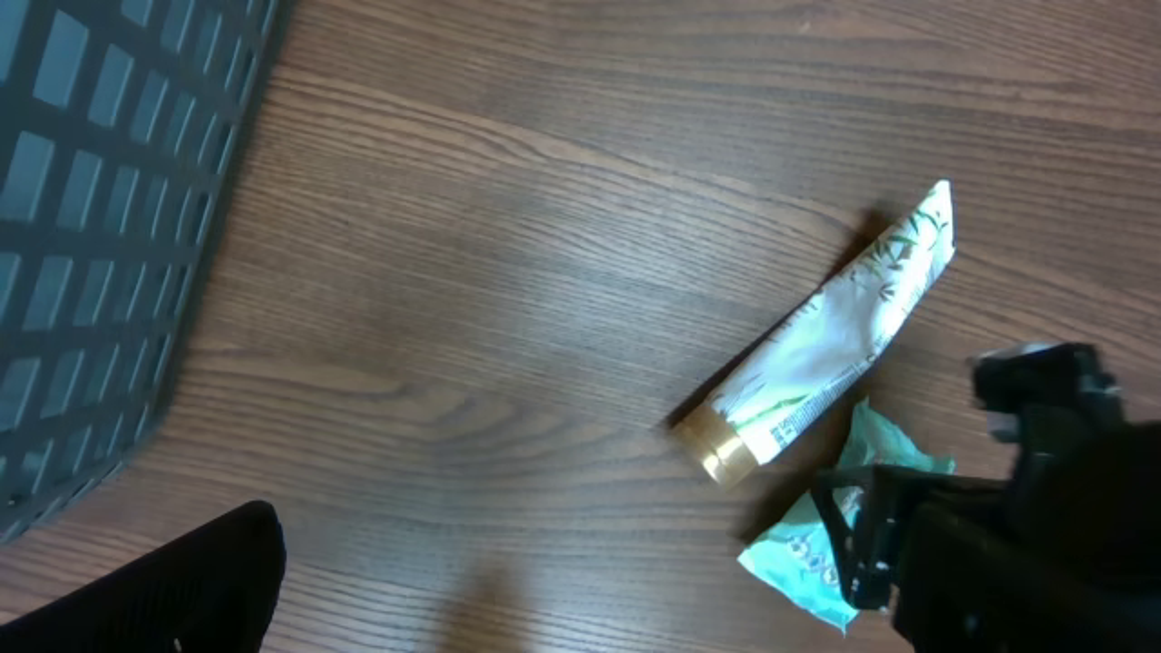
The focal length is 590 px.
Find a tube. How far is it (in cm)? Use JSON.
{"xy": [824, 345], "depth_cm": 33.7}
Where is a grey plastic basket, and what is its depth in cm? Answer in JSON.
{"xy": [135, 75], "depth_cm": 21.4}
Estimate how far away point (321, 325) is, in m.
0.341
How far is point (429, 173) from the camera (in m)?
0.343
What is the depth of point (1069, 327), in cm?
38.6
